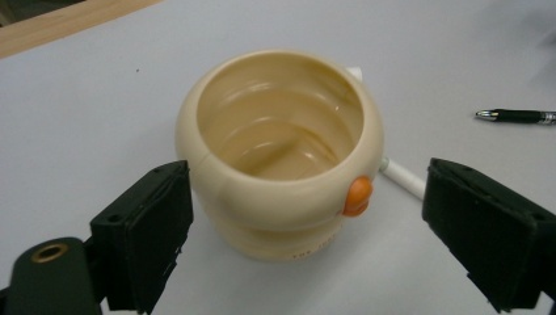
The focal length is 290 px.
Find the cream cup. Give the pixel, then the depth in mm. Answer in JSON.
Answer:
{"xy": [278, 154], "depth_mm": 197}

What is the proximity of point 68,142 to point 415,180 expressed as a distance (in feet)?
0.928

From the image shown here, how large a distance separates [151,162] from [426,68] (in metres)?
0.285

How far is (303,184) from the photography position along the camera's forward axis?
11.5 cm

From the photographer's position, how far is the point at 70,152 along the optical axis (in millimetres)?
232

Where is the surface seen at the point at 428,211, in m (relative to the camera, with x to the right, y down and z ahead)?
(0.048, 0.017, 0.091)

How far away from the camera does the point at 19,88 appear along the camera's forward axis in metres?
0.267

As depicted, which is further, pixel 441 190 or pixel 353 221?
pixel 353 221

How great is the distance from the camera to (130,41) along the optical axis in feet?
1.007

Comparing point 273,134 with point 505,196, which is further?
point 273,134

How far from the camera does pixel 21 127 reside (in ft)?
0.801

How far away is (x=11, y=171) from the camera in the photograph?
22.2 cm

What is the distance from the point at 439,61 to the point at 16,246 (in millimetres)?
406

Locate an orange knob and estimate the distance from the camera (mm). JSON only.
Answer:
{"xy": [358, 196], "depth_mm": 120}

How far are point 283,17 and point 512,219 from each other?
1.082 ft

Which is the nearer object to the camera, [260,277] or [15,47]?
[260,277]

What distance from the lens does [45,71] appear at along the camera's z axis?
0.920 feet

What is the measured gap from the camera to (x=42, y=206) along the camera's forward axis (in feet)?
0.684

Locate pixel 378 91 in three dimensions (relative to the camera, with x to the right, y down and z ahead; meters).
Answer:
(0.098, -0.065, 0.278)
